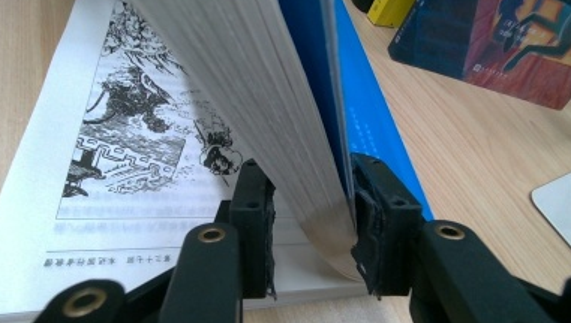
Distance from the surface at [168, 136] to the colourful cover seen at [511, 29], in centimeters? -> 26.0 cm.
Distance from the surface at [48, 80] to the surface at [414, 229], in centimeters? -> 18.4 cm.
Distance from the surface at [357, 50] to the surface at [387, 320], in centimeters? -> 15.9 cm.
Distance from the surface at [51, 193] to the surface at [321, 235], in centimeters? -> 9.6 cm.
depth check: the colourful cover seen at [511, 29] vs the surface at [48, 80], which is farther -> The colourful cover seen at [511, 29].
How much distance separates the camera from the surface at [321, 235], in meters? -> 0.089 m.
